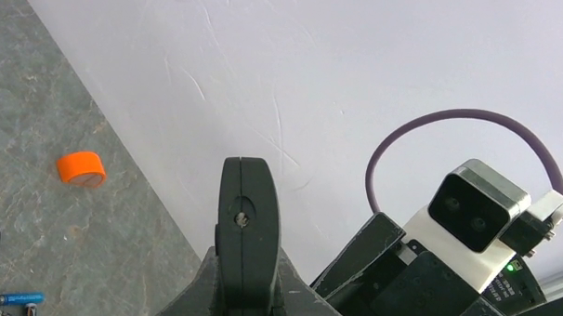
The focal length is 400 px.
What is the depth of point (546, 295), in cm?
75.8
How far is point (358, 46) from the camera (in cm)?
67.4
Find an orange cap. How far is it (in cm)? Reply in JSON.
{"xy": [81, 167], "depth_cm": 53.0}
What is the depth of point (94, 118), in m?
0.674
